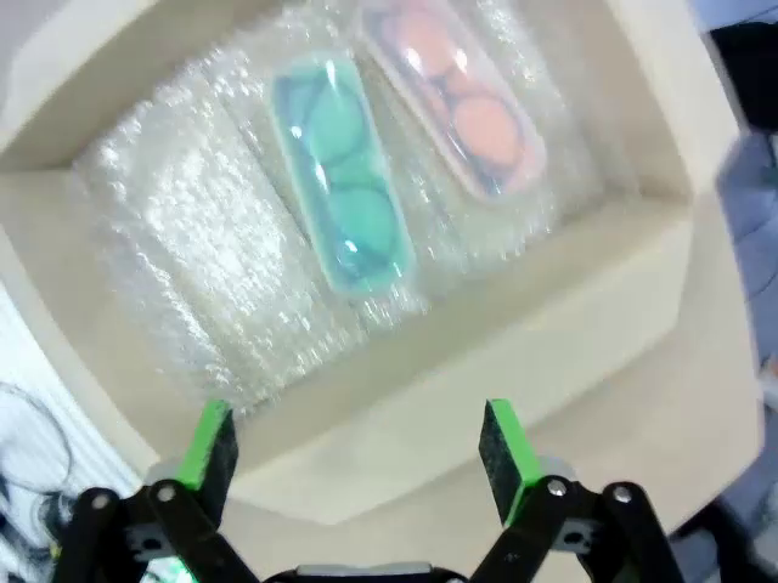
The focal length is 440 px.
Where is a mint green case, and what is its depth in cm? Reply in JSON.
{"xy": [325, 126], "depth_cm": 26.2}
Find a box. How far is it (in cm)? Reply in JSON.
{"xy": [373, 428], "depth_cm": 24.1}
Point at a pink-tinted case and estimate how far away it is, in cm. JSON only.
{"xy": [422, 45], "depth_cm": 24.5}
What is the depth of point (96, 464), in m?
0.342
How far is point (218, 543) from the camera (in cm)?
7.6
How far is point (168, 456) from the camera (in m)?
0.237
